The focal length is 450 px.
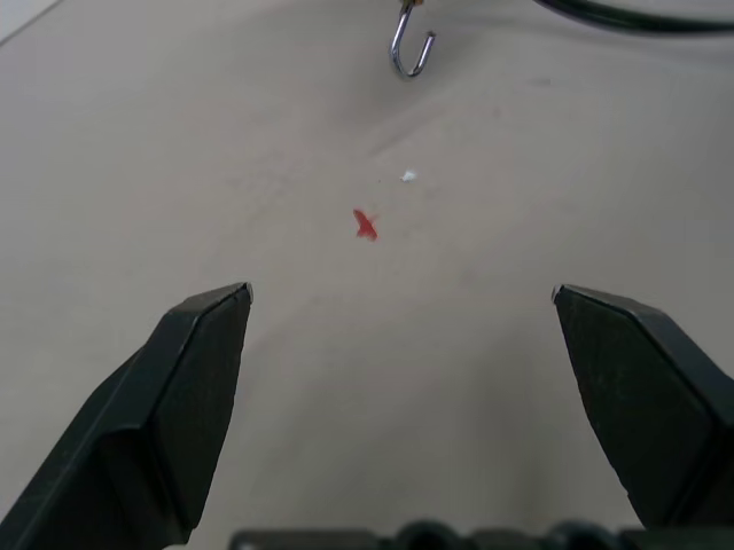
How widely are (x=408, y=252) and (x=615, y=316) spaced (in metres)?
0.08

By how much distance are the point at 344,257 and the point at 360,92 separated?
0.08m

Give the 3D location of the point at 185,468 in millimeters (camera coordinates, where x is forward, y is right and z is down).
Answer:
(67, -27, 28)

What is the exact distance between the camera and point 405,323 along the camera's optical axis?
127 mm

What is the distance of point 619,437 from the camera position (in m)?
0.08

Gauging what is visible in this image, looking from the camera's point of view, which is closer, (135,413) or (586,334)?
(135,413)

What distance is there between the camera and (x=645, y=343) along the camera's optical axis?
0.07m

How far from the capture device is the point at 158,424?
0.06 meters

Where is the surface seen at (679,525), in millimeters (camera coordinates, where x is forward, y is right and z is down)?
(64, 45, 36)

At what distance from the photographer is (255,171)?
0.17m

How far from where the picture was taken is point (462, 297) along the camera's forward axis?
132 mm

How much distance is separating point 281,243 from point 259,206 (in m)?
0.02

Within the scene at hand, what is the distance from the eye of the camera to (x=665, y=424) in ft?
0.22

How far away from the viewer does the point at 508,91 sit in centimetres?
18.1

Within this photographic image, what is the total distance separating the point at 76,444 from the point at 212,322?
0.03 m

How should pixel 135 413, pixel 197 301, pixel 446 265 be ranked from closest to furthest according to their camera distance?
pixel 135 413, pixel 197 301, pixel 446 265

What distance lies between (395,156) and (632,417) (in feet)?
0.41

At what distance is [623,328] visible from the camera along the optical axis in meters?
0.08

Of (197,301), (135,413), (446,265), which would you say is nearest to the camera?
(135,413)

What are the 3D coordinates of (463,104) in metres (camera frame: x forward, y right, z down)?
(0.181, 0.039, -0.069)

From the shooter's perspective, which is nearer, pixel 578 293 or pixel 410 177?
pixel 578 293

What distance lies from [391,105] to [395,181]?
0.132 ft

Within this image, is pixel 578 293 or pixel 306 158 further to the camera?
pixel 306 158
